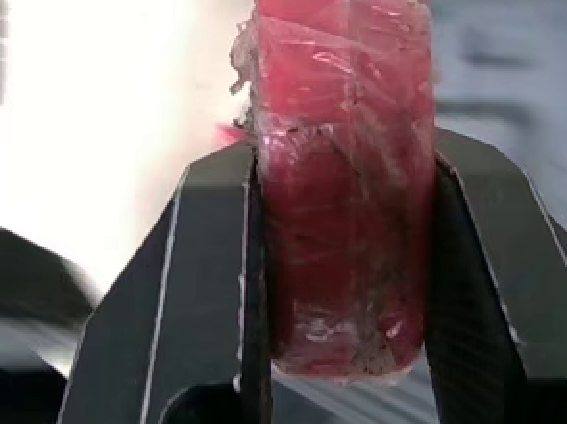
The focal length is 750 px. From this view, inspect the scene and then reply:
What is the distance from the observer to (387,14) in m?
0.076

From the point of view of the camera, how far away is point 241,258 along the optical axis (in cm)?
6.8

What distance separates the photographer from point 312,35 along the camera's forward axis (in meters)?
0.075

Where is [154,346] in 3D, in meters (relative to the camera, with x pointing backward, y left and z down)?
(-0.062, 0.011, 0.011)

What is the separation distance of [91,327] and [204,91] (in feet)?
0.875

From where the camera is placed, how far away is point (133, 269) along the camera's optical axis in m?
0.069

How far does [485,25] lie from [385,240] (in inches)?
5.65

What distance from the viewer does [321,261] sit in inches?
3.08

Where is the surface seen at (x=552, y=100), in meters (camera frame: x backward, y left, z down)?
(-0.188, -0.068, -0.028)

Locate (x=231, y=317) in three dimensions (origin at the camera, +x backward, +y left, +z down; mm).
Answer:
(-63, 4, 9)

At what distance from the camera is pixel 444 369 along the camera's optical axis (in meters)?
0.080

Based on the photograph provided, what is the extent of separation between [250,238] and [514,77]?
0.146 meters

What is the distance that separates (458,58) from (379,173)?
14.6 centimetres

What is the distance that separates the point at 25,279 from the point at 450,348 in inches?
3.41

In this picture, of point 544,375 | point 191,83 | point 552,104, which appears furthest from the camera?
point 191,83

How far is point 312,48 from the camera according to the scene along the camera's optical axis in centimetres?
7.5

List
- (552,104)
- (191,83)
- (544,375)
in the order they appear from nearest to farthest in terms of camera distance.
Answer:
(544,375) → (552,104) → (191,83)

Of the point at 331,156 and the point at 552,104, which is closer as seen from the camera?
the point at 331,156

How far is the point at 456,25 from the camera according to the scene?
0.210 metres

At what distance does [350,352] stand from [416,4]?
0.038 m

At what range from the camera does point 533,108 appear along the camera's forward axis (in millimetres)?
193

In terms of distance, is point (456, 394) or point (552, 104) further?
point (552, 104)
